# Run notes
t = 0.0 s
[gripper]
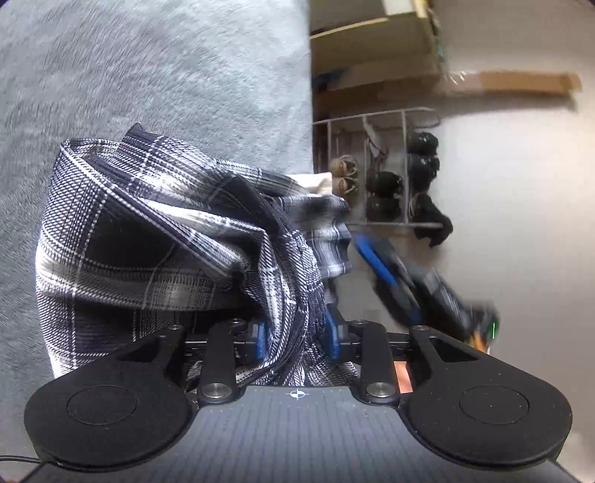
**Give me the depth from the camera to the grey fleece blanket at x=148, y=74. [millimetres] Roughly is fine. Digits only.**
172

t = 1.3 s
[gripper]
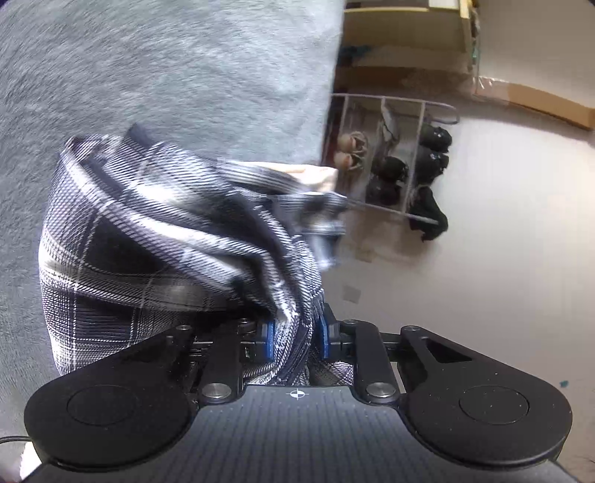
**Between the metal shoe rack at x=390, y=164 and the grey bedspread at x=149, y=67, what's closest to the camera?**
grey bedspread

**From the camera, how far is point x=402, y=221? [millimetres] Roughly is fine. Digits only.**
1201

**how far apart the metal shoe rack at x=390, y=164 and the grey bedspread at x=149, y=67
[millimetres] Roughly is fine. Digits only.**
979

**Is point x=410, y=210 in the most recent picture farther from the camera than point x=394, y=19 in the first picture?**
yep

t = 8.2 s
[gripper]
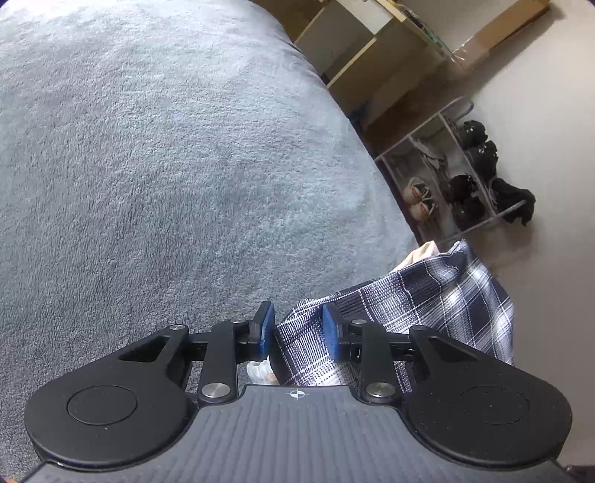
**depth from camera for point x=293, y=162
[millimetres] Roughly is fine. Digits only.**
312

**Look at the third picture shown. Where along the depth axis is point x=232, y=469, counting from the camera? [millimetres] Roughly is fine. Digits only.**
38

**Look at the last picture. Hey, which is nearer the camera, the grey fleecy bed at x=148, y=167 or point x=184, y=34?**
grey fleecy bed at x=148, y=167

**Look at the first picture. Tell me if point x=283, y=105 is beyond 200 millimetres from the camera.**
yep

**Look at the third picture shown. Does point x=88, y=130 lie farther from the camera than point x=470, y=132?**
nope

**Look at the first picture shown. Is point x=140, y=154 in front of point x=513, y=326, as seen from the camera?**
yep

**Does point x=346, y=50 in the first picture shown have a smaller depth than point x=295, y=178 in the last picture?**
nope

